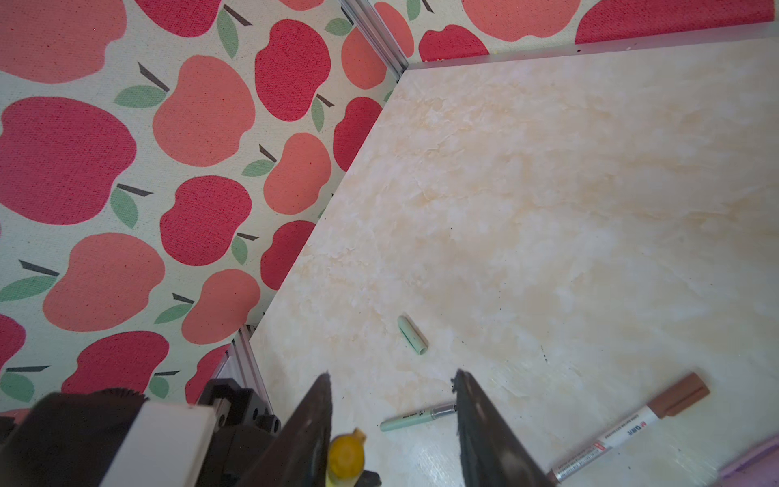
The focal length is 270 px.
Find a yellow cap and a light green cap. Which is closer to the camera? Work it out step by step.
Yellow cap: at (347, 455), depth ≈ 8.4 cm
Light green cap: at (418, 343), depth ≈ 35.6 cm
Depths: 8.4 < 35.6
Closer: yellow cap
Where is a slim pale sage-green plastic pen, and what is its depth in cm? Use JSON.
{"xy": [420, 416], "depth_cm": 32.6}
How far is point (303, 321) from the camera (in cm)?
53.6
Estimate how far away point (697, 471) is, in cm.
19.6
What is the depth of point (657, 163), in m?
0.279
